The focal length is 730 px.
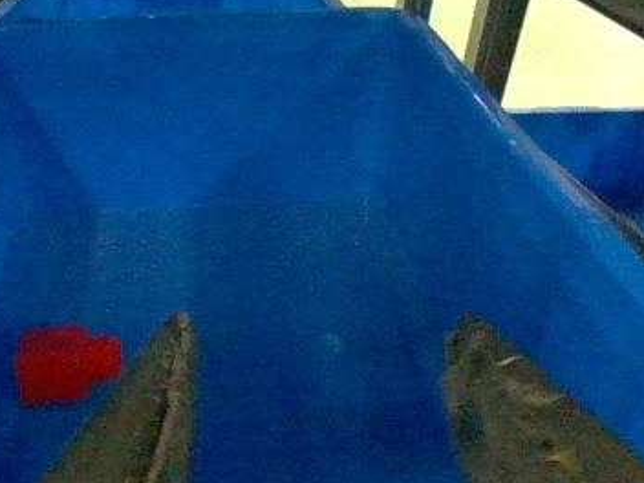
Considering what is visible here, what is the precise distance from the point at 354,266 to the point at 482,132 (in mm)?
181

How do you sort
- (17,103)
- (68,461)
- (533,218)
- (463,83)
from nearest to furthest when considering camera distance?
(68,461), (533,218), (463,83), (17,103)

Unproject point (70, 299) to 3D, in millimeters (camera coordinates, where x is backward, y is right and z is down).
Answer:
(-501, -175, 41)

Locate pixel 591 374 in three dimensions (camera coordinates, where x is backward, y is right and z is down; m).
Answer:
(-0.304, 0.104, 0.051)

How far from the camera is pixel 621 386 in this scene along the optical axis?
0.933 ft

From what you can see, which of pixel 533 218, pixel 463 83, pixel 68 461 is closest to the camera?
pixel 68 461

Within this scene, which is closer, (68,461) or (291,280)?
(68,461)

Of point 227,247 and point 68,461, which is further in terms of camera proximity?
point 227,247

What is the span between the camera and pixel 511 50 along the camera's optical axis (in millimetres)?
972

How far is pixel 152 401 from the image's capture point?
0.080 metres

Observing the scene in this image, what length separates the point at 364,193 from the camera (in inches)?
24.29

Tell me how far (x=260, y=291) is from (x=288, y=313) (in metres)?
0.029

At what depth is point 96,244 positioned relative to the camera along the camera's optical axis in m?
0.551

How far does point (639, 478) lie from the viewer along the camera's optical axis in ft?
0.245

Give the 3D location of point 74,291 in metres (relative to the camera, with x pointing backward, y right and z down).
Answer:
(-0.507, -0.175, 0.036)

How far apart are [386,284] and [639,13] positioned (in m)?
0.378

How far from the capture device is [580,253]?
309 mm

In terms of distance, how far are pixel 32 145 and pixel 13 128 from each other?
0.074 ft

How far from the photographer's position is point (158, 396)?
0.268 feet

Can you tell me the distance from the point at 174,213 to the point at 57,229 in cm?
9.4

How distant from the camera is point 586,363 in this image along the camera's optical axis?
1.008 ft

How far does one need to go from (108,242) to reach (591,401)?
0.373 meters
